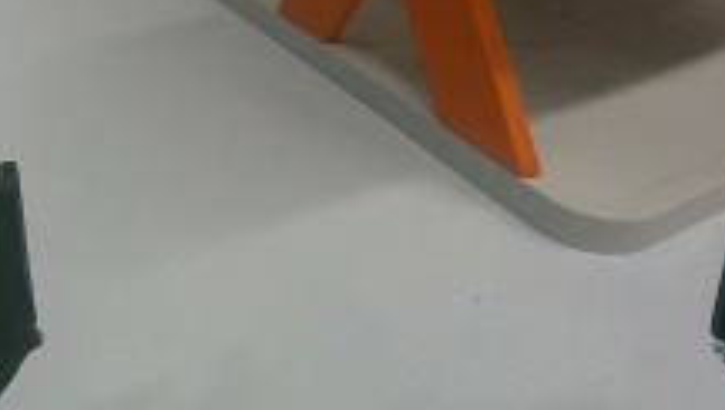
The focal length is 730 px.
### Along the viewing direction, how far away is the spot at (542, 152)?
23 centimeters

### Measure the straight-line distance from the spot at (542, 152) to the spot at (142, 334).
13 centimeters

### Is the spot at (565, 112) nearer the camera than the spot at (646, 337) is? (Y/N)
N

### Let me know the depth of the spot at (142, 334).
17 centimeters

